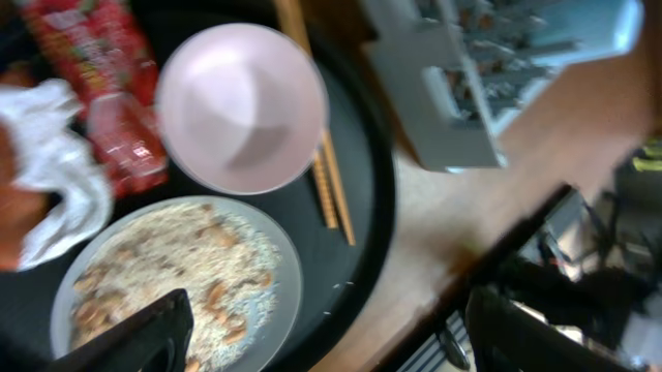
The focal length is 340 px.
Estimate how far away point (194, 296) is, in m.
0.28
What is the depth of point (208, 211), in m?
0.27
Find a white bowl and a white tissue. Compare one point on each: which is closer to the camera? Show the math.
White bowl: pixel (242, 99), depth ≈ 28.1 cm
White tissue: pixel (58, 168), depth ≈ 21.2 cm
Depths: 21.2 < 28.1
Closer to the camera: white tissue
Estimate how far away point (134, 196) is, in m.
0.26
